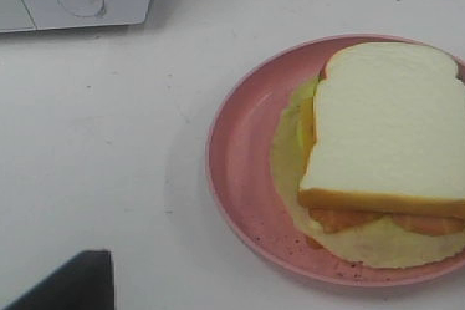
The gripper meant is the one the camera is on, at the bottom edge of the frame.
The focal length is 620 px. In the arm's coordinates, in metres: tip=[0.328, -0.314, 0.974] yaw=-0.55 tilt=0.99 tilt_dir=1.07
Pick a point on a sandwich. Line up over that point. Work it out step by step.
Sandwich: at (393, 137)
Where the gripper would land: below the picture
Offset right in the picture ≈ 0.056 m
Offset up in the picture ≈ 0.182 m
Picture right, in the arm's axes = (cos(yaw), sin(yaw)) = (cos(-0.55), sin(-0.55)) = (0.853, -0.523)
Picture up, in the arm's axes = (-sin(yaw), cos(yaw)) = (0.523, 0.853)
Move = offset right × picture right + offset up × picture up = 0.056 × (0.853, -0.523) + 0.182 × (0.523, 0.853) = (0.143, 0.126) m
Goal = tip + move = (0.328, -0.314) + (0.143, 0.126) = (0.471, -0.188) m
Distance to move = √(0.143² + 0.126²) = 0.191 m
Lined up already (within 0.02 m)? 0.191 ≥ 0.02, so no
